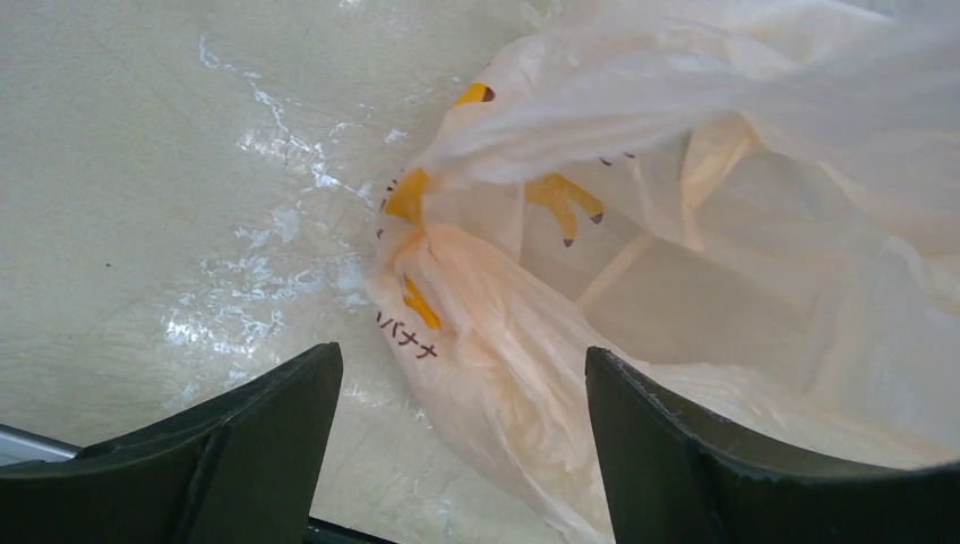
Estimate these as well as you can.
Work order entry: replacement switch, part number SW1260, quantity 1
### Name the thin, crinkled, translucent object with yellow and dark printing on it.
A plastic bag

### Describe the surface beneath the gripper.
It is a greyish-beige surface with whitish scuffs and shiny patches.

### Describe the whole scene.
A thin, translucent pale-peach plastic bag printed with yellow bananas and dark Japanese characters lies crumpled on a worn greyish-beige surface. Two dark gripper fingers reach in from the bottom of the view, one of them overlapping the bag. Whitish scuffs and shiny patches mark the surface to the left of the bag.

### How much do the fingers need to go left or right to get in line with the bag at column 702, row 283, in cm? A rough figure will do. Say it as you would aloud.
right sixteen centimetres

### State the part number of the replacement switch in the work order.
SW1260

